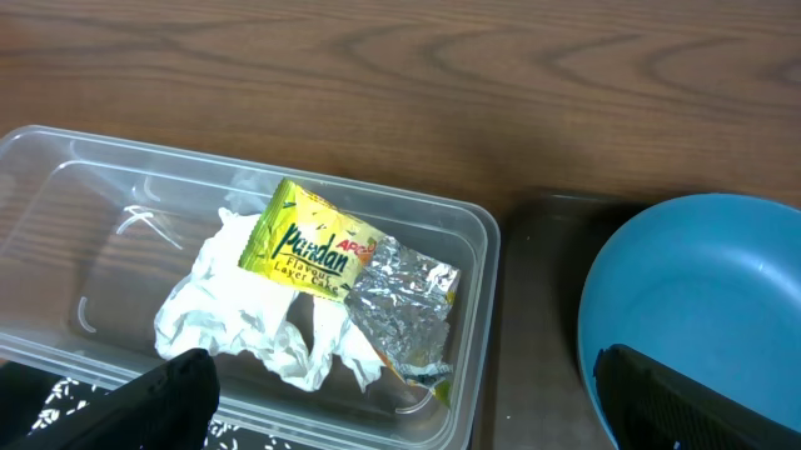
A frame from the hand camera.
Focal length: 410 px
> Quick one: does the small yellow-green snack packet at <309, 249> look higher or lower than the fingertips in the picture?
The small yellow-green snack packet at <309, 249> is higher in the picture.
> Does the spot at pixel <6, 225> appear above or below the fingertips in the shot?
The spot at pixel <6, 225> appears above the fingertips in the shot.
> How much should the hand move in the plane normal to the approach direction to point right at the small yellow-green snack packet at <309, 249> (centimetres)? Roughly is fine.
Move the gripper 6 cm left and 5 cm down.
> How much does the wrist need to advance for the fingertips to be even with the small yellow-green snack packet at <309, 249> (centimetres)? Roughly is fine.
About 14 cm along the axis.
